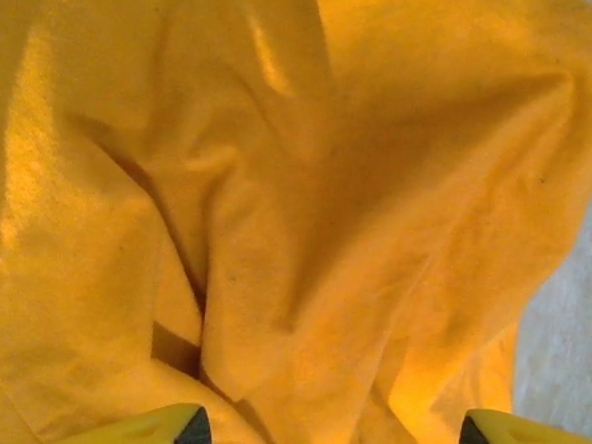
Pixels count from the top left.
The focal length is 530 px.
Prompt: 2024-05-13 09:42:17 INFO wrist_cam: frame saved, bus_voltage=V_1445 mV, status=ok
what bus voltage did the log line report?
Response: V_1445 mV

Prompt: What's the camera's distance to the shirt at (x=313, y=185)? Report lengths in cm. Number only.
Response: 20.6

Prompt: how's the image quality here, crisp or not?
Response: a bit soft and grainy

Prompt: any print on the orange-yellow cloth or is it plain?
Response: plain, with a few tiny dark specks

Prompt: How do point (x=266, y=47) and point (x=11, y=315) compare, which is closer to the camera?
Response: point (x=11, y=315)

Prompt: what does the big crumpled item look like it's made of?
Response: soft woven or knit fabric

